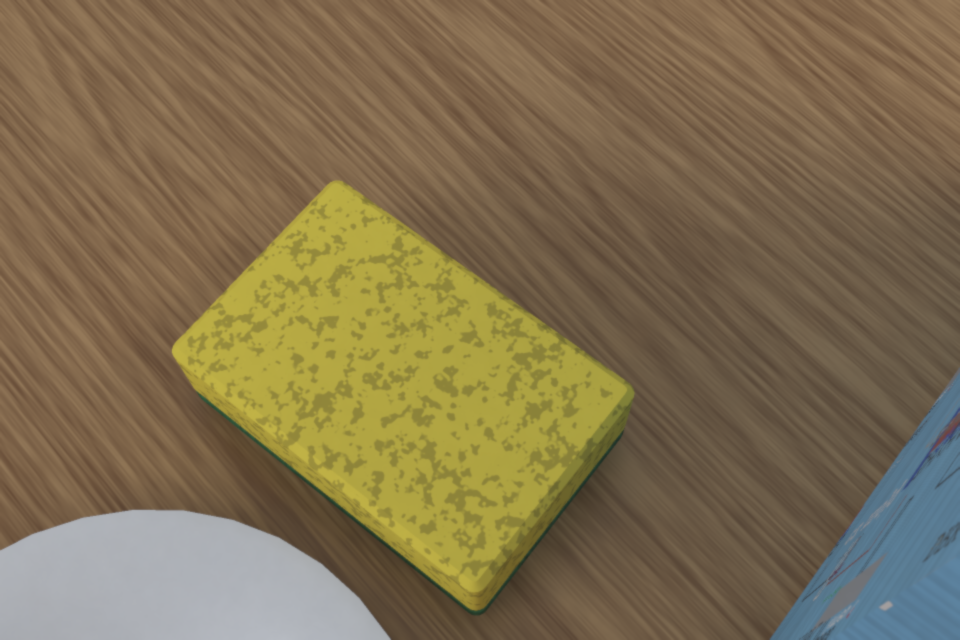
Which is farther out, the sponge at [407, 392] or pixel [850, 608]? the sponge at [407, 392]
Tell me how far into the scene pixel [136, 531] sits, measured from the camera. 11.7 inches
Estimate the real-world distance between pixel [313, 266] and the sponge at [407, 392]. 1.7 inches
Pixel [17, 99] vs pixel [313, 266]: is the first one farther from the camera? yes
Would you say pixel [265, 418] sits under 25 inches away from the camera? yes
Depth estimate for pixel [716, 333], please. 13.1 inches
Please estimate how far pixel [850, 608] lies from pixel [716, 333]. 5.7 inches
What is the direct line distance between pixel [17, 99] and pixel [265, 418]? 5.8 inches
